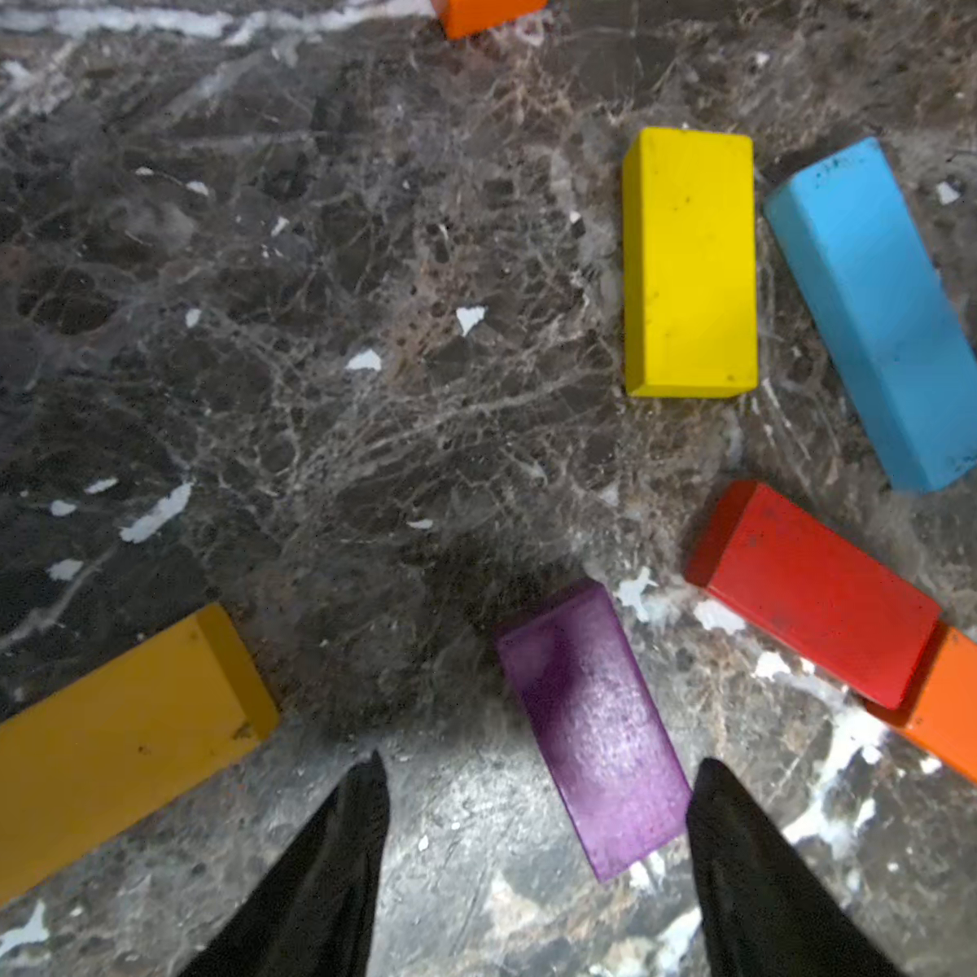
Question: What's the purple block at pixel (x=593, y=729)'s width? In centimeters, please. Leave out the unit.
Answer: 2.9

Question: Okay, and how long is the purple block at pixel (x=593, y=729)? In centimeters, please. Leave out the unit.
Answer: 6.1

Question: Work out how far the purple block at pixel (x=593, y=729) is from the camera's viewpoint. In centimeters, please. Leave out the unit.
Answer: 12.9

